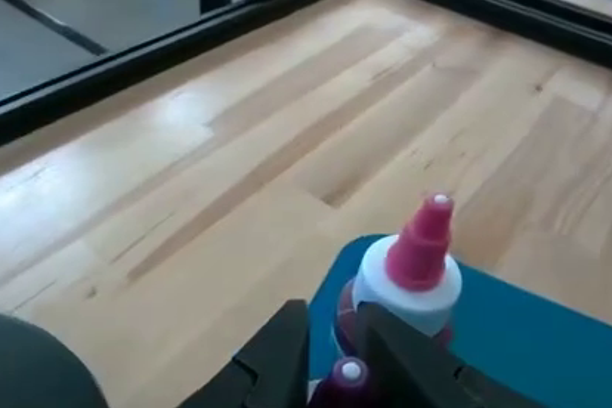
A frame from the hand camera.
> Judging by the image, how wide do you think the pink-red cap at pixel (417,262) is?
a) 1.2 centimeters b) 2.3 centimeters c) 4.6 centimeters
a)
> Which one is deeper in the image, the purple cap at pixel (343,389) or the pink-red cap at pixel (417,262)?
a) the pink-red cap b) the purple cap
a)
